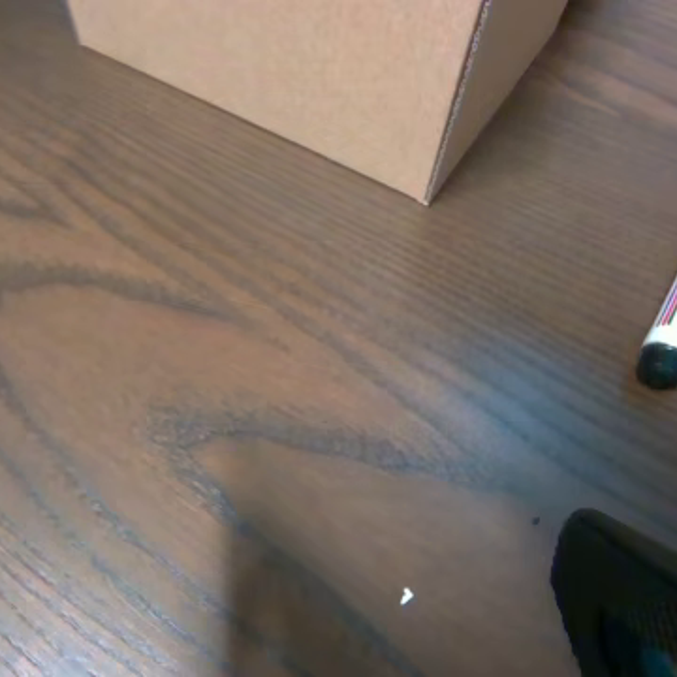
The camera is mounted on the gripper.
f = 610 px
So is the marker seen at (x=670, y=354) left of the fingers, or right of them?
right
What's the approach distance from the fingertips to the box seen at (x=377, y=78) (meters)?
0.155 meters
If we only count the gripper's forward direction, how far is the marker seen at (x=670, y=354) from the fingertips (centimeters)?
10.1 centimeters
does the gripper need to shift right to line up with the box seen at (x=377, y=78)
yes
